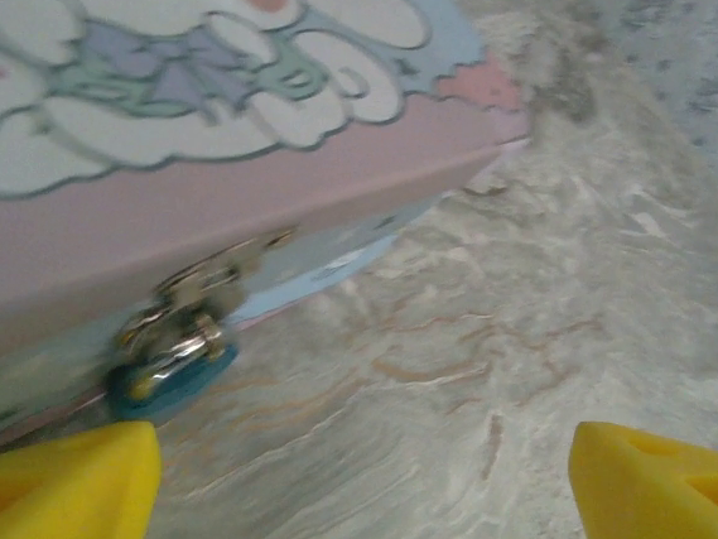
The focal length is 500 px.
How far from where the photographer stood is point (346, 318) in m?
0.155

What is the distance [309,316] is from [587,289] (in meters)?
0.159

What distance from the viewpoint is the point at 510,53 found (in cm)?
33.4

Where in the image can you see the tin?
(239, 202)

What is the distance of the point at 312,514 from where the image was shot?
12.2 centimetres

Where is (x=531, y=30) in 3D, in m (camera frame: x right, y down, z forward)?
(0.135, -0.186, 0.382)

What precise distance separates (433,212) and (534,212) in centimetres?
7.5

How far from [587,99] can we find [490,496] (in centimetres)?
32.9

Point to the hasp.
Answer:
(206,283)

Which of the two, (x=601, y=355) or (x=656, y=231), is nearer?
(x=601, y=355)

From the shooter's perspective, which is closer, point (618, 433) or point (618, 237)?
point (618, 433)

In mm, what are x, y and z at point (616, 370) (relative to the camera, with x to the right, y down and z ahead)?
(117, 46, 224)

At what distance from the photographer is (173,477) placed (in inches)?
4.28

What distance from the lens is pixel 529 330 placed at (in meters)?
0.203

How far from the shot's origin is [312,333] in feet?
0.477

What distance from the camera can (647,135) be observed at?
418 mm

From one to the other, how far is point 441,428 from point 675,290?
226 millimetres

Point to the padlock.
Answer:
(172, 370)

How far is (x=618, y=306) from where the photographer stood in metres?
0.254

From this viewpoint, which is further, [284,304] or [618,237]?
[618,237]
